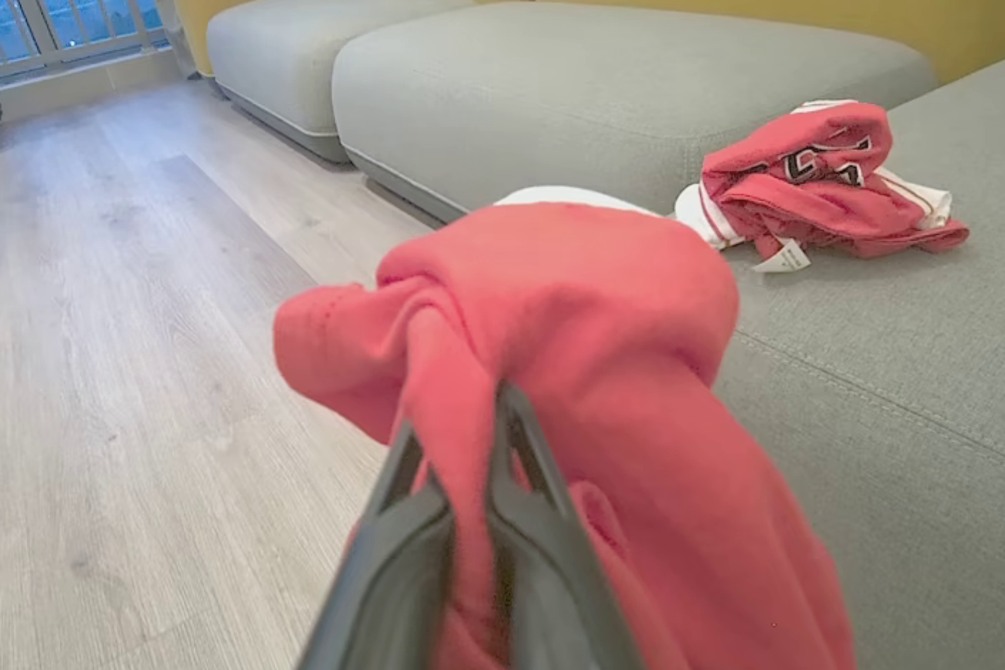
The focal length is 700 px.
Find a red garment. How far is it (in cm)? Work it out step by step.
Pixel: (794, 187)
Opposite edges: (826, 106), (838, 245)
Apparent span = √((838 − 826)² + (245 − 106)²) = 140 px
Actual span ≈ 9.4 cm
Distance from the camera = focal length × actual span / apparent span = 700 × 9.4 / 140 = 47.0 cm
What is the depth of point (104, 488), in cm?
93.5
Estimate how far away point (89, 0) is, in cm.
324.0
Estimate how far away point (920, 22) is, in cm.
104.1
